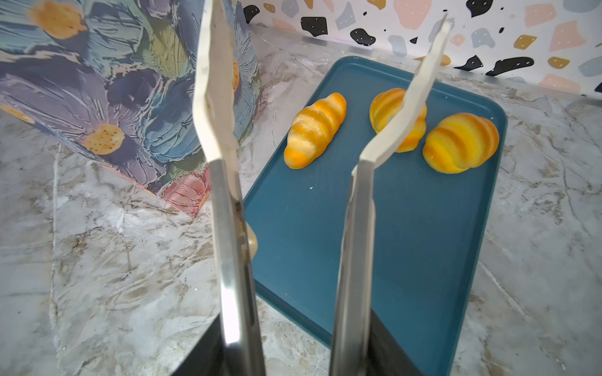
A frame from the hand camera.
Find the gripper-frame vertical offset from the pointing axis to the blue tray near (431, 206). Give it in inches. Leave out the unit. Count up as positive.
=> -2.1
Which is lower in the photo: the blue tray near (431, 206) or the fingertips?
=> the fingertips
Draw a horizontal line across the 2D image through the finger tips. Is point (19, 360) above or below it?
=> below
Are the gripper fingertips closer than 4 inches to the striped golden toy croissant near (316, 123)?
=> no
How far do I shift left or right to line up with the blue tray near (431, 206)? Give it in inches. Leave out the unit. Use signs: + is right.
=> +6.8
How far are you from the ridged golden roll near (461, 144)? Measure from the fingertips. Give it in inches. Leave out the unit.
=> 10.6
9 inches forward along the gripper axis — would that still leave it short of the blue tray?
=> no
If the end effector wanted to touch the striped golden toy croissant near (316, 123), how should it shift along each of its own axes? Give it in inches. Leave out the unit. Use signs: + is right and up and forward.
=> +1.2, +1.2, +9.1
